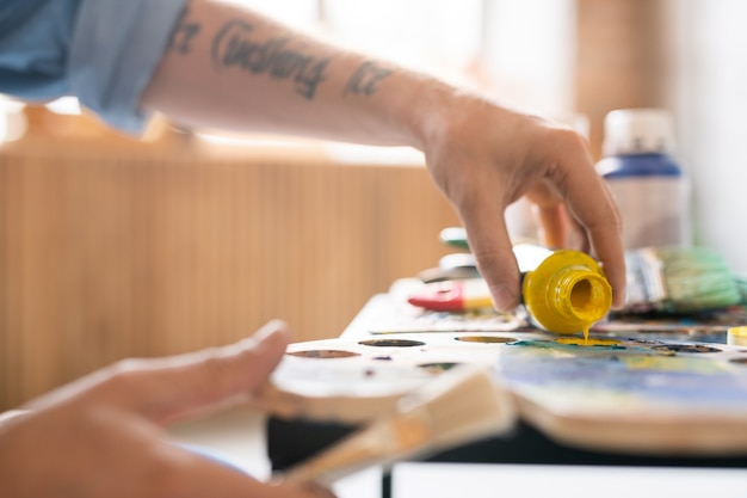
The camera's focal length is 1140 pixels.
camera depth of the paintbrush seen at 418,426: 51.9 cm.
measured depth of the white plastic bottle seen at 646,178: 91.7 cm.
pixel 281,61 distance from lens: 86.2 cm.
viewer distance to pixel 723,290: 81.3 cm.
